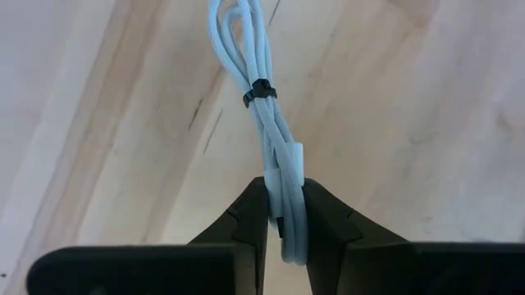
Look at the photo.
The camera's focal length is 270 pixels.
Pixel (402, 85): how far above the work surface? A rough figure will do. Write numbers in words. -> zero millimetres
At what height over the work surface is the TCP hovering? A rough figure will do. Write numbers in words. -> thirty-two millimetres
